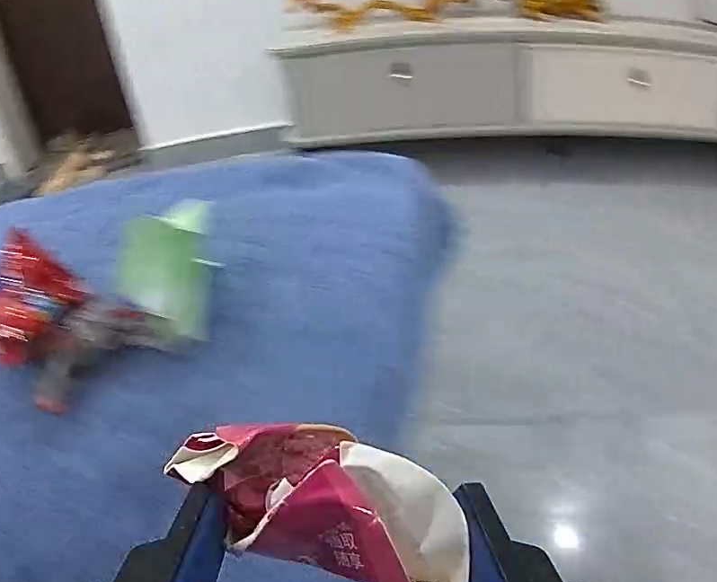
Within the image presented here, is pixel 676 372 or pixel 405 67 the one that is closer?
pixel 676 372

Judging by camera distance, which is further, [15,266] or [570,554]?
[570,554]

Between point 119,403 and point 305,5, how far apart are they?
140.9 centimetres

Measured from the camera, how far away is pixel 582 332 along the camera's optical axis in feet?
3.056

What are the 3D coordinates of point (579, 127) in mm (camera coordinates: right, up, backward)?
(600, 456, -1380)

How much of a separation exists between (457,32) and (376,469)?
137.7 centimetres

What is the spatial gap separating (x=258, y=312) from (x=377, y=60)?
1.195 m

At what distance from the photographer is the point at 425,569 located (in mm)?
100

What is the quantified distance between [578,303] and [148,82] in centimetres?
150.7

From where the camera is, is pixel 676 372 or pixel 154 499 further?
pixel 676 372

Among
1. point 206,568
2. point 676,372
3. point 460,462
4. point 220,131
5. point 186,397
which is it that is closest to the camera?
point 206,568

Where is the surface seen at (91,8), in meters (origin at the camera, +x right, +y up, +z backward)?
(-1.161, 1.305, -2.035)

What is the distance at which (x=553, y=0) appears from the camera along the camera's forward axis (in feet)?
4.287

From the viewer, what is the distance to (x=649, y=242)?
44.87 inches

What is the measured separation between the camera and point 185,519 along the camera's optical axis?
9.7 centimetres

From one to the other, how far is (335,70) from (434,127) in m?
0.301

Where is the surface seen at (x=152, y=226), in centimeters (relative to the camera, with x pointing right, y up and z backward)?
(-10.8, 3.6, -27.7)

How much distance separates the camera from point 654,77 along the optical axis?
125.3 cm

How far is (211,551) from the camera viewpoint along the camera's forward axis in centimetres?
9.8

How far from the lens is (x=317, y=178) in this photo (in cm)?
43.0

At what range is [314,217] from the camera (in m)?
0.385

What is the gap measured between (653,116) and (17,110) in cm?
273.2

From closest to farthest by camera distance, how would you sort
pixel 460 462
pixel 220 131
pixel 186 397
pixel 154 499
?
pixel 154 499
pixel 186 397
pixel 460 462
pixel 220 131
